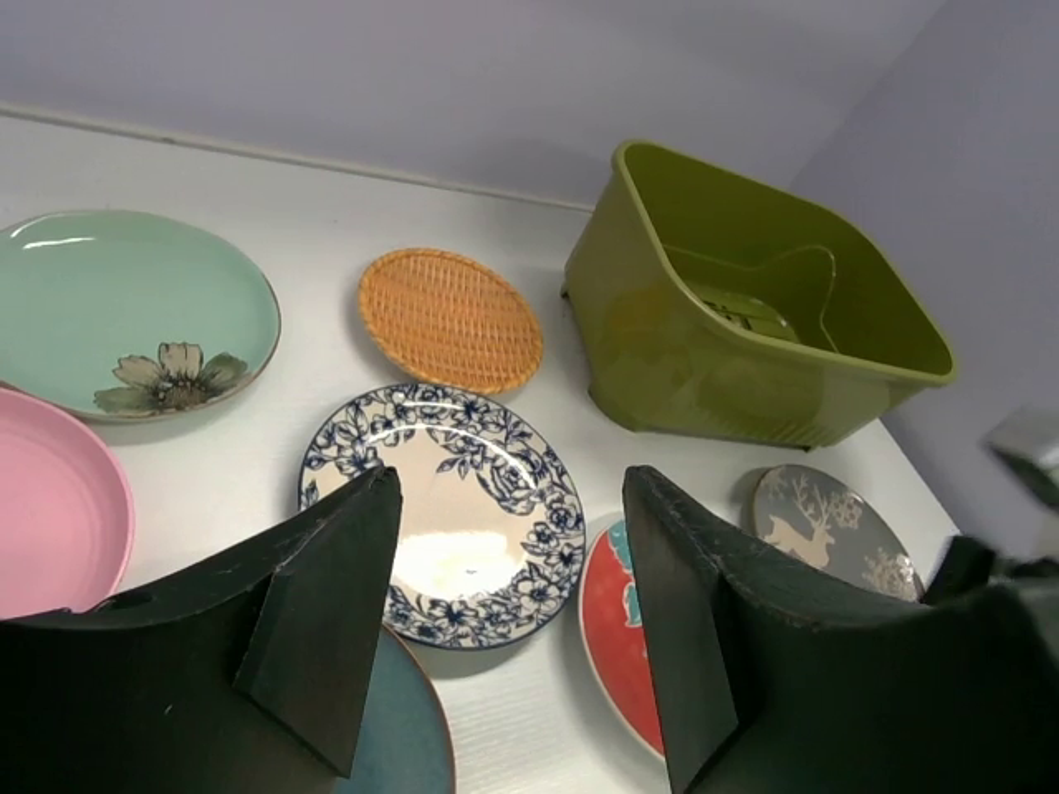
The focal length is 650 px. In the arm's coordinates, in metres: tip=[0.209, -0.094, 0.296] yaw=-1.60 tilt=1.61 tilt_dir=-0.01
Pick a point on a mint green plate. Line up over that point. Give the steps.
Mint green plate: pixel (138, 315)
Spot straight below the gripper: (300, 757)
Error right in the image ≈ -0.178 m
Error up in the image ≈ 0.263 m
Image right, in the arm's axes = (cos(yaw), sin(yaw)) = (cos(-1.60), sin(-1.60)) = (-0.029, -1.000)
Image up, in the arm's axes = (-sin(yaw), cos(yaw)) = (1.000, -0.029)
Move = error right × image right + error up × image up = -0.178 × (-0.029, -1.000) + 0.263 × (1.000, -0.029) = (0.268, 0.170) m
New position = tip + move = (0.209, -0.094) + (0.268, 0.170) = (0.477, 0.076) m
Length of the move = √(0.268² + 0.170²) = 0.317 m
Lined up before moving (within 0.02 m)? 0.317 ≥ 0.02, so no
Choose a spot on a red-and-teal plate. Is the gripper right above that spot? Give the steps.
Red-and-teal plate: pixel (613, 629)
Spot straight below the gripper: (300, 757)
Error right in the image ≈ 0.198 m
Error up in the image ≈ 0.102 m
Image right, in the arm's axes = (cos(yaw), sin(yaw)) = (cos(-1.60), sin(-1.60)) = (-0.029, -1.000)
Image up, in the arm's axes = (-sin(yaw), cos(yaw)) = (1.000, -0.029)
Move = error right × image right + error up × image up = 0.198 × (-0.029, -1.000) + 0.102 × (1.000, -0.029) = (0.096, -0.201) m
New position = tip + move = (0.209, -0.094) + (0.096, -0.201) = (0.305, -0.295) m
Length of the move = √(0.096² + (-0.201)²) = 0.223 m
Lined up (within 0.02 m)? 0.223 ≥ 0.02, so no
